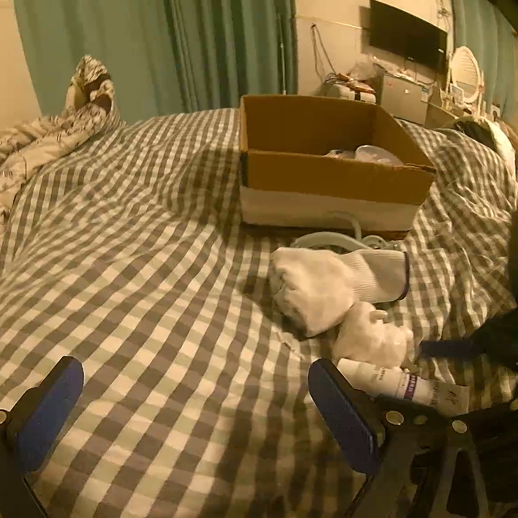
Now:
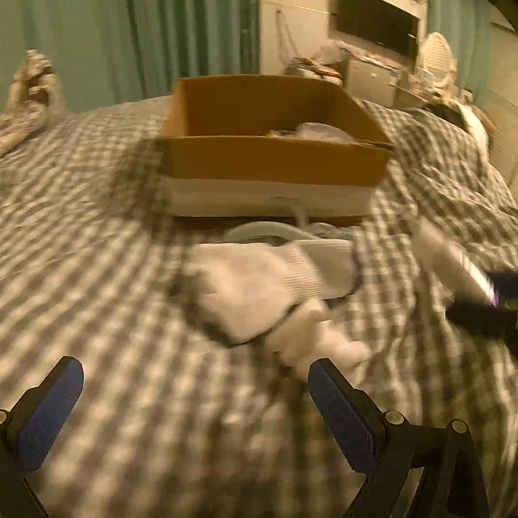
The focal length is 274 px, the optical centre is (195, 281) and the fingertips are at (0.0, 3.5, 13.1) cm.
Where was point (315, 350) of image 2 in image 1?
[371, 345]
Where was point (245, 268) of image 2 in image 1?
[318, 270]
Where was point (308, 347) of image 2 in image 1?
[366, 342]
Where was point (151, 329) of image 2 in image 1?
[236, 320]
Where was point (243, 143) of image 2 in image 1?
[310, 161]
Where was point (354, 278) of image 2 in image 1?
[404, 285]
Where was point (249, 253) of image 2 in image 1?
[321, 258]
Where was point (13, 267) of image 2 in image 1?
[99, 257]
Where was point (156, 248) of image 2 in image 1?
[228, 250]
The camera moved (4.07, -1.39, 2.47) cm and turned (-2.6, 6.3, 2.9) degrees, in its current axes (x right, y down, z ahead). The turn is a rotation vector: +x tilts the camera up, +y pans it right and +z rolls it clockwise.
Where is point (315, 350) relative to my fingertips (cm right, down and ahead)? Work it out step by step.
Match in image 1: (371, 345)
Lens distortion: too large to triangulate
Estimated depth ~ 15.6 cm
Right of the camera ~ 7.5 cm
Down from the camera ~ 4.3 cm
Offset = (right, down, depth) - fingertips = (7.5, 4.3, 15.6) - (0.0, 3.5, 13.1) = (7.5, 0.8, 2.5) cm
Is that point where the fingertips would close? no
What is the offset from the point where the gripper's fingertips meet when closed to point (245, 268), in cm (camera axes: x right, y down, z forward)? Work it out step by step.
Match in image 1: (318, 270)
Lens distortion: too large to triangulate
Estimated depth ~ 19.1 cm
Right of the camera = (x - centre x) * depth / focal length = (245 - 195) * 19.1 / 274 = 3.5 cm
Down from the camera = (y - centre y) * depth / focal length = (268 - 281) * 19.1 / 274 = -0.9 cm
Offset = (right, down, depth) - fingertips = (3.5, -0.9, 19.1) - (0.0, 3.5, 13.1) = (3.5, -4.4, 6.0) cm
Is that point where the fingertips would close? no
